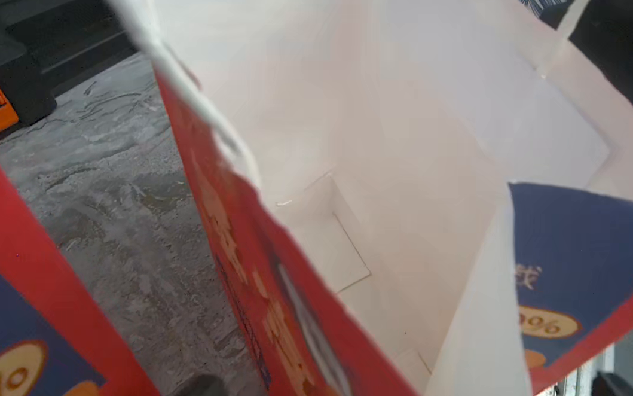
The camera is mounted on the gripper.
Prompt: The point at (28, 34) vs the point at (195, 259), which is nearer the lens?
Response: the point at (195, 259)

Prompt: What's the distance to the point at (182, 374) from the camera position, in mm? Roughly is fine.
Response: approx. 318 mm

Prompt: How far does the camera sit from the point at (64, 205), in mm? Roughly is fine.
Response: approx. 401 mm

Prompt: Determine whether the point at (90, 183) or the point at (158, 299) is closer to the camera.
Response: the point at (158, 299)

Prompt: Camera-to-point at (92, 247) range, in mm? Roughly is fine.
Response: approx. 377 mm

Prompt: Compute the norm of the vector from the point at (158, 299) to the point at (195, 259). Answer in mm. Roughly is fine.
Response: approx. 38 mm

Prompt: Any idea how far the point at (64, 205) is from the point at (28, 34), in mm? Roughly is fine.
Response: approx. 165 mm

